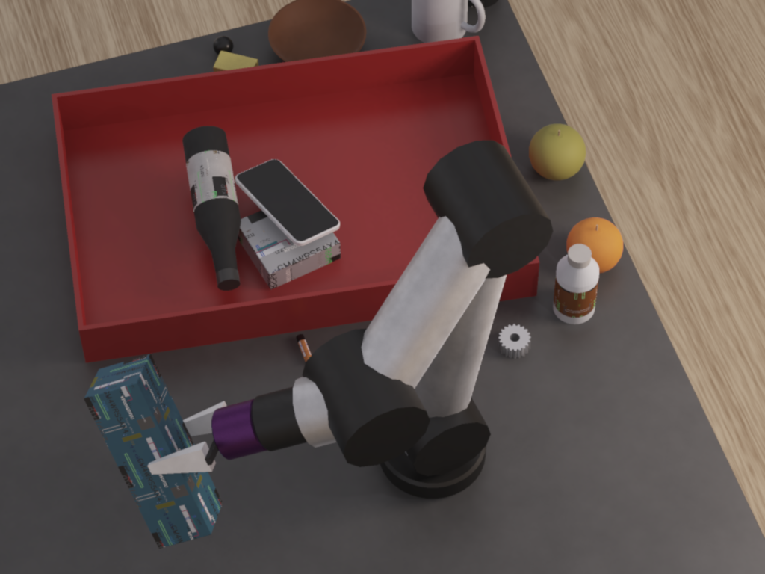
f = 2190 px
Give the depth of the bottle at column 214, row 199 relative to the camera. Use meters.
Maybe 2.90 metres.
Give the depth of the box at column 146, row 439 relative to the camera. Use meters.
Maybe 2.45 metres.
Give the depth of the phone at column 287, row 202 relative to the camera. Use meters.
Maybe 2.94 metres.
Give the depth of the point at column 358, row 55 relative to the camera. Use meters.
Maybe 3.06 metres.
